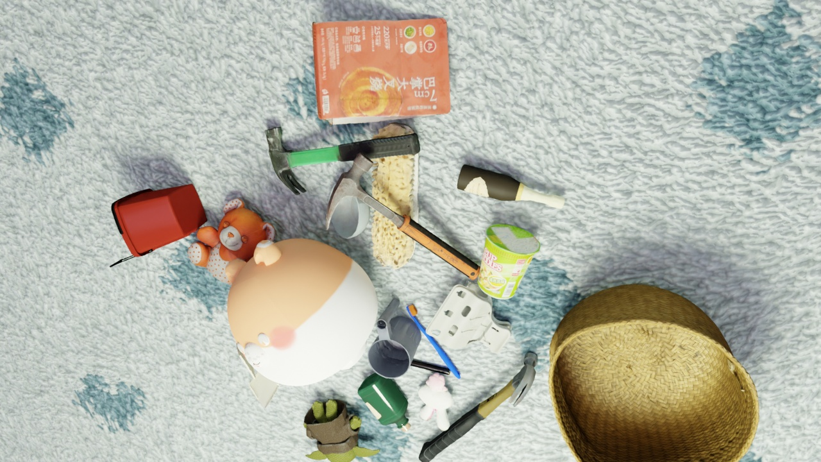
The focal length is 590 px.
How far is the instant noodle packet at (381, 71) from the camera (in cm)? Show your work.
Edge pixels: (315, 70), (449, 71)
Real size parallel to the image plane ≈ 22.7 cm
Size in the image = √((449 − 315)² + (71 − 70)²) = 134 px
Depth = focal length × real size / size in the image = 590 × 22.7 / 134 = 99.9 cm
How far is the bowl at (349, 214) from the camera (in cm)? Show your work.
Edge pixels: (350, 195), (350, 238)
Real size parallel to the image plane ≈ 8.0 cm
Size in the image = 238 − 195 = 43 px
Depth = focal length × real size / size in the image = 590 × 8.0 / 43 = 109.8 cm
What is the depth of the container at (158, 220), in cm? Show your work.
Edge pixels: (110, 265), (193, 186)
Real size parallel to the image plane ≈ 23.1 cm
Size in the image = √((193 − 110)² + (265 − 186)²) = 115 px
Depth = focal length × real size / size in the image = 590 × 23.1 / 115 = 118.5 cm
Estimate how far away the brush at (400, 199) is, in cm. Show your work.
Edge pixels: (395, 122), (393, 268)
Real size parallel to the image plane ≈ 26.6 cm
Size in the image = √((395 − 393)² + (268 − 122)²) = 146 px
Depth = focal length × real size / size in the image = 590 × 26.6 / 146 = 107.5 cm
